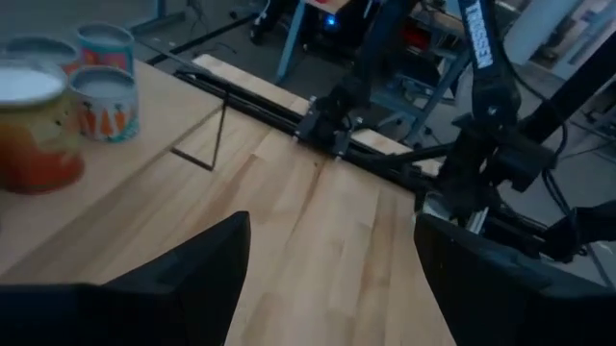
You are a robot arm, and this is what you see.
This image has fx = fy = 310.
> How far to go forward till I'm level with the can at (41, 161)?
~0.148 meters
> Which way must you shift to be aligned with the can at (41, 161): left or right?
left
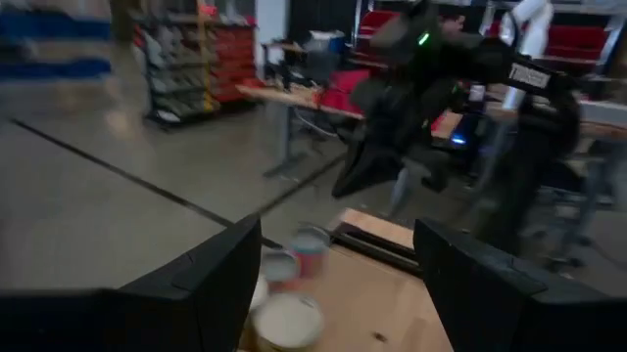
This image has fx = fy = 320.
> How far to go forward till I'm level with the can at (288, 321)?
~0.154 meters
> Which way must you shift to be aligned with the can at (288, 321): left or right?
left
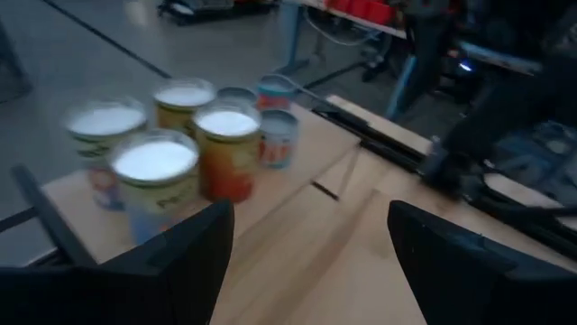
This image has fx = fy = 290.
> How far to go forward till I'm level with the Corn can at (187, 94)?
~0.235 meters
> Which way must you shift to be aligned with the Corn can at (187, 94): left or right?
left
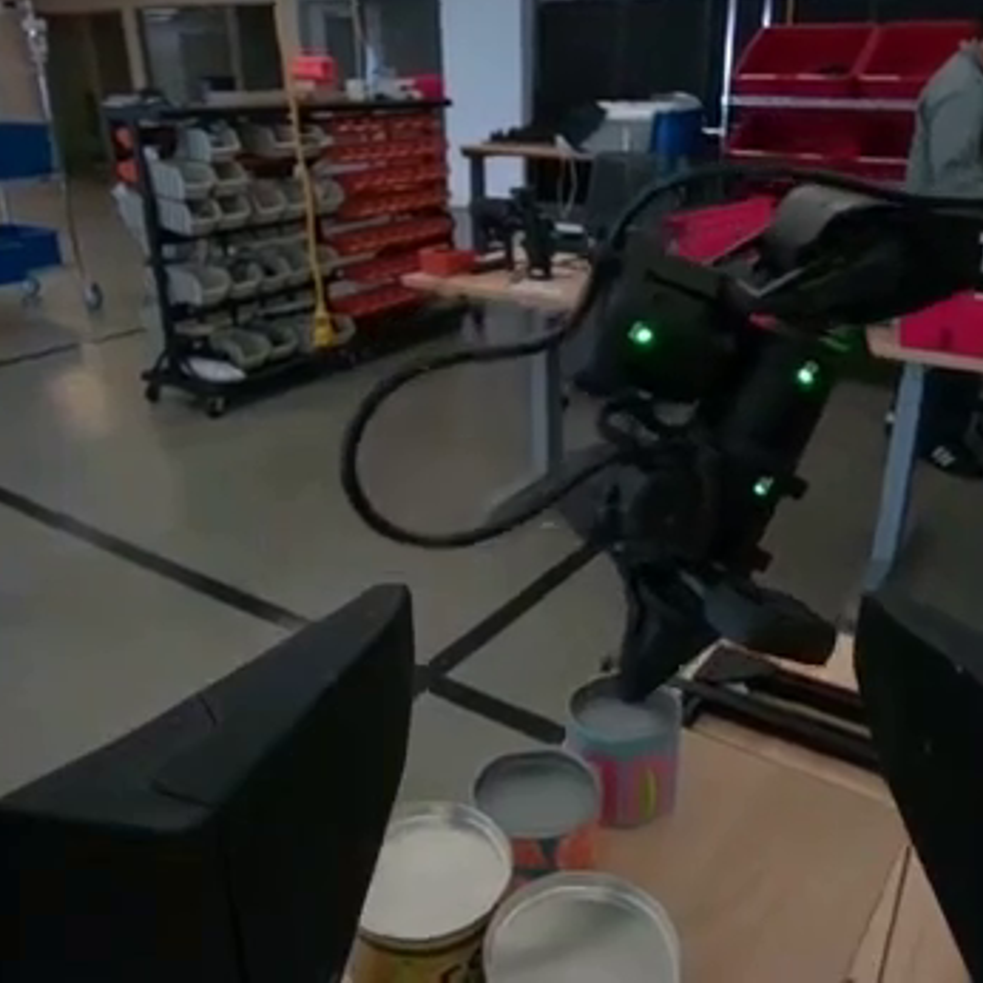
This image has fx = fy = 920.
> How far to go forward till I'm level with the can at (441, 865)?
~0.182 meters
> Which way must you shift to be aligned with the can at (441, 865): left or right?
left
